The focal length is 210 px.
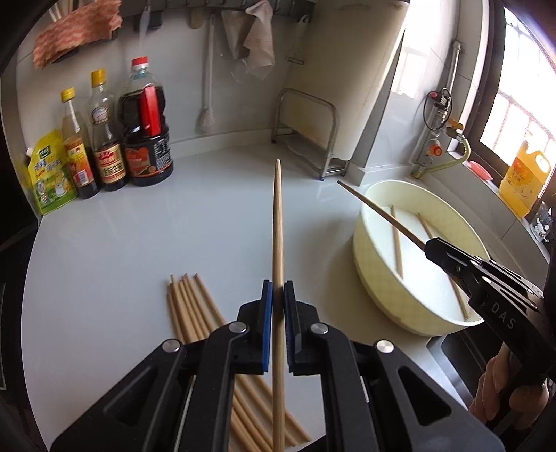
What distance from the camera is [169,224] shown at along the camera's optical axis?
0.308m

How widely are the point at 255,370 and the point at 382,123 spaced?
47.2 cm

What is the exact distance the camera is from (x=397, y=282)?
0.629 feet

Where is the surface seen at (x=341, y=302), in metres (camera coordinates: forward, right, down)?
(0.254, 0.082, 0.089)

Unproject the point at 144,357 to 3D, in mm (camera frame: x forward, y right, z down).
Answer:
(170, -146, 136)

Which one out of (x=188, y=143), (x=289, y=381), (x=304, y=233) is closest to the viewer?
(x=289, y=381)

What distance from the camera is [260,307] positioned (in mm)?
92

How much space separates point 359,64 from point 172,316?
503 millimetres

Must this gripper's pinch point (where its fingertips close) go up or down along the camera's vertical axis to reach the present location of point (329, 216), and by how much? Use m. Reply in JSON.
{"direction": "up", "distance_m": 0.065}

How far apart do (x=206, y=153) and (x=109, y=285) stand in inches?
14.95

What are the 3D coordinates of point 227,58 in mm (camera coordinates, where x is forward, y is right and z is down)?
(345, -110, -387)

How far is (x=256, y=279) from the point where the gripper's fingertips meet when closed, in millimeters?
139

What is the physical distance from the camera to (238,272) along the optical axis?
26.8 centimetres

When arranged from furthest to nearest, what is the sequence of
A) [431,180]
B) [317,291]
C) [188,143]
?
[431,180]
[188,143]
[317,291]

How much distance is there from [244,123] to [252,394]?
0.553 metres

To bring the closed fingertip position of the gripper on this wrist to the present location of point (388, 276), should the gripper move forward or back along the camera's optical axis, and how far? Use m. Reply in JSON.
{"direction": "forward", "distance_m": 0.073}

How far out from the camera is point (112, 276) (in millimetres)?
227

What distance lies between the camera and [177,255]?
27.2cm

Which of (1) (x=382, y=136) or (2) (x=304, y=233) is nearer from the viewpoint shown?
(2) (x=304, y=233)

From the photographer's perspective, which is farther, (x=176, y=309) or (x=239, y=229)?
(x=239, y=229)

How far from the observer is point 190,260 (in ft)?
0.884

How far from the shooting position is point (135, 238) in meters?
0.279

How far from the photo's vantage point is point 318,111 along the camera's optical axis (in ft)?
1.269

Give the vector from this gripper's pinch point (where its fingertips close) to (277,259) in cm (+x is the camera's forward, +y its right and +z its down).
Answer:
(0.5, 0.0, -1.8)

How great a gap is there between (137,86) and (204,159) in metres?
0.243

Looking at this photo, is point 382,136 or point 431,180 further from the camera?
point 431,180

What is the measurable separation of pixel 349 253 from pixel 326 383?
278 mm
